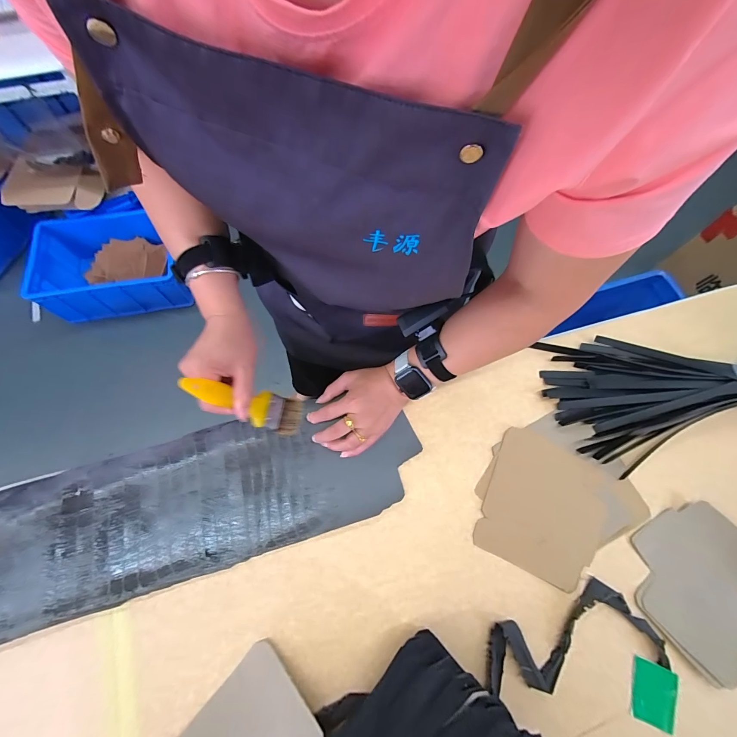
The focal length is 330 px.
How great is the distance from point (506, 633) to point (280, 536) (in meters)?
0.30

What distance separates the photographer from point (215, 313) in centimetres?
37.4

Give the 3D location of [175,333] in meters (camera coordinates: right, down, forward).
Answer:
(-1.125, -0.202, 1.902)

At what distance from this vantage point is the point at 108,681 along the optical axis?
359mm

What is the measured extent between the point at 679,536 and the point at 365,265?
1.799ft

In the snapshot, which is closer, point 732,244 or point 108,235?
point 732,244

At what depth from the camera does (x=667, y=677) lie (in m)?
0.38

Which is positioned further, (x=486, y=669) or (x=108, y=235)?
(x=108, y=235)

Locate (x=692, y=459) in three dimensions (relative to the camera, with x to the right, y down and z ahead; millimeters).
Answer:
(485, 136, 487)

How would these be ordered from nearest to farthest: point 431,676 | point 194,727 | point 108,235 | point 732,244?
point 431,676
point 194,727
point 732,244
point 108,235

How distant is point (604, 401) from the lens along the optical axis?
496 mm

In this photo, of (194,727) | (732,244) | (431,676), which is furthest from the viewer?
(732,244)

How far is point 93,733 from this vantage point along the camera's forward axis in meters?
0.34

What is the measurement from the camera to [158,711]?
0.35m

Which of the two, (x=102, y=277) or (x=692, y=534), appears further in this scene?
(x=102, y=277)

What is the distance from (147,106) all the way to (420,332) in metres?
0.33

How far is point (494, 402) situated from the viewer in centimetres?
50.2

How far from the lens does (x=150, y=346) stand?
71.76 inches

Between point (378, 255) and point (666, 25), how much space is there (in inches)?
6.45

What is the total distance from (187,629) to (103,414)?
1622mm

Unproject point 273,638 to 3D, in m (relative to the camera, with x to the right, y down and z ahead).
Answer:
(-0.112, 0.316, 0.382)

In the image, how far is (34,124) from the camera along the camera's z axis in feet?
4.19

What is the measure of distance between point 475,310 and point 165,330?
6.513 ft
